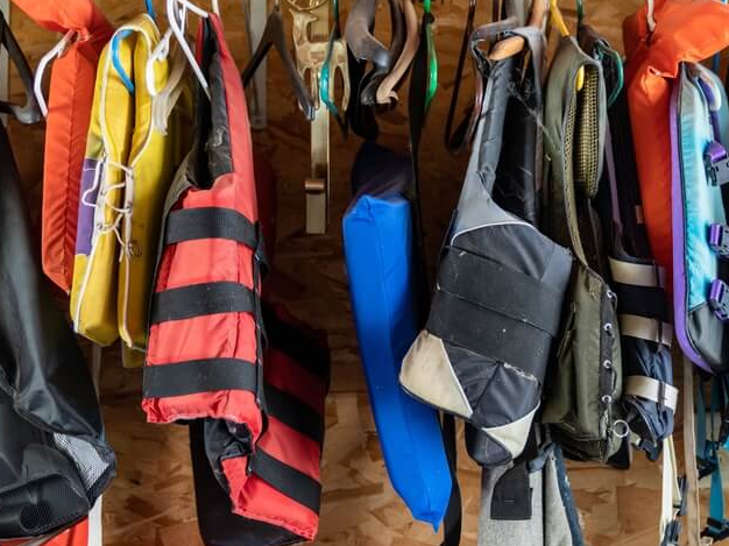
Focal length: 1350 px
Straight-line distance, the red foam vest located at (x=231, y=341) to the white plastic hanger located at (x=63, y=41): 43 cm.
